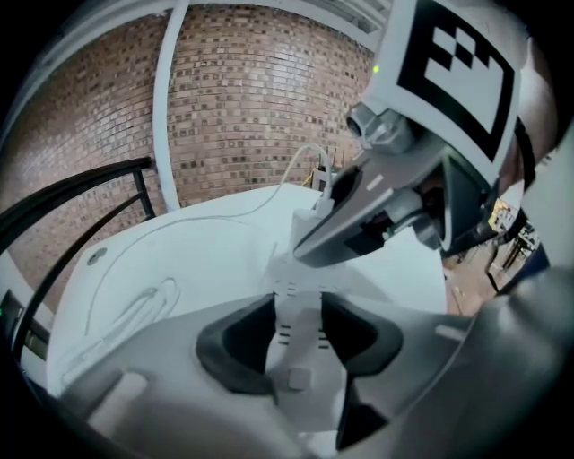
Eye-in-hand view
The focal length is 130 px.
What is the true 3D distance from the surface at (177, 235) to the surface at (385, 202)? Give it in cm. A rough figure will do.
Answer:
Looks like 33 cm.
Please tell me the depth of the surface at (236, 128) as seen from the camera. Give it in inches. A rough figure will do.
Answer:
I'd estimate 32 in.
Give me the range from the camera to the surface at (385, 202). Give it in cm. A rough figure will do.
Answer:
Around 6 cm.
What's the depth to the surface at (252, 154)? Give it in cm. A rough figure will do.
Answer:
The depth is 95 cm.
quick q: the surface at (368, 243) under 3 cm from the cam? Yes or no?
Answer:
No.
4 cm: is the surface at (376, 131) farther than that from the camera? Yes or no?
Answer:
Yes.
